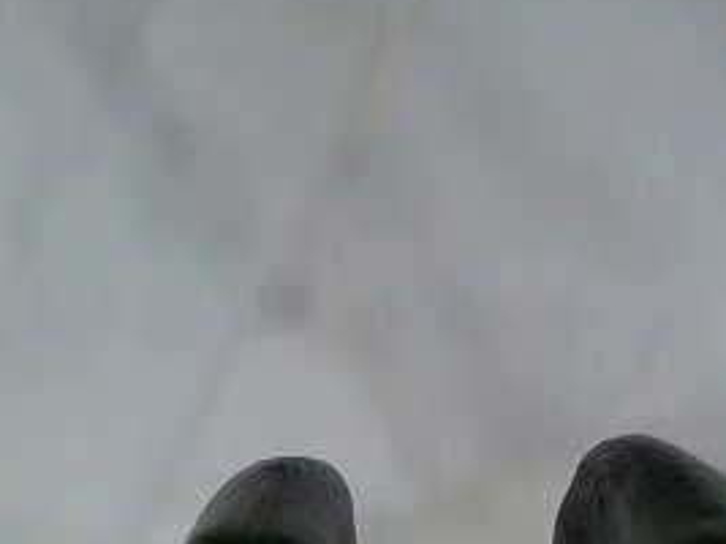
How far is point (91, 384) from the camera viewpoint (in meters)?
0.770

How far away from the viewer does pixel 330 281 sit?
2.336 ft

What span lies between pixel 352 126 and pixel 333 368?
16.4 centimetres

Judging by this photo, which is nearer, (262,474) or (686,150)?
(262,474)

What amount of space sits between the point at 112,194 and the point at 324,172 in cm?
16.5

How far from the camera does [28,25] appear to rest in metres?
0.846

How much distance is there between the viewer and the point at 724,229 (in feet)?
2.172

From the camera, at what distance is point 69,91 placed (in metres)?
0.830

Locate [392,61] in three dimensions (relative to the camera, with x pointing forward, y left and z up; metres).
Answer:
(0.753, -0.021, 0.136)

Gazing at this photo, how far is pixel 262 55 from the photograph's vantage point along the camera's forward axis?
79.5cm

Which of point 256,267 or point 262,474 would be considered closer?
point 262,474

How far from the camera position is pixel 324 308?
0.708m

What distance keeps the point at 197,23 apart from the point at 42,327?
0.244 m

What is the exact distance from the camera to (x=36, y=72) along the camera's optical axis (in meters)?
0.838

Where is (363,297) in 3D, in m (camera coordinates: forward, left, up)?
(0.700, -0.001, -0.018)

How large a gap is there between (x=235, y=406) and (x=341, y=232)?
132 mm

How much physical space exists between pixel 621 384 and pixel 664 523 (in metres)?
0.591

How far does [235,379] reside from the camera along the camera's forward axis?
72.1 centimetres

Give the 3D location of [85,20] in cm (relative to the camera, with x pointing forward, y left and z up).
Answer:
(84.0, 20.2, 18.1)
